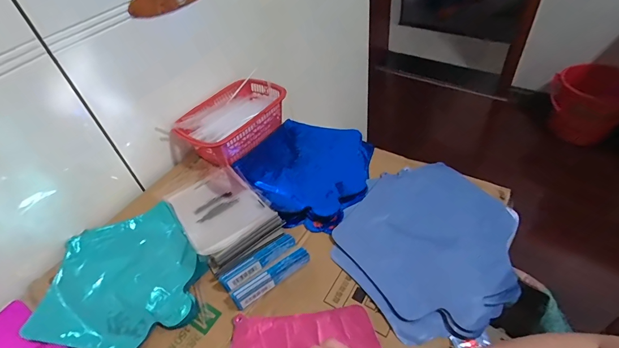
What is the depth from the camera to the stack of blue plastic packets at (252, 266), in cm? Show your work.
Opposite edges: (222, 286), (293, 237)
Real size across the view: about 11.9 cm
Size in pixels = sqrt((293 - 222)^2 + (286 - 237)^2) = 86 px
Focal length: about 340 px
Depth = focal length * real size / size in pixels = 340 * 11.9 / 86 = 47.0 cm
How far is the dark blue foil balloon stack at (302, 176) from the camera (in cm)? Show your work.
Opposite edges: (271, 207), (358, 131)
Real size across the view: about 21.2 cm
Size in pixels = sqrt((358 - 271)^2 + (207 - 131)^2) = 116 px
Depth = focal length * real size / size in pixels = 340 * 21.2 / 116 = 62.1 cm
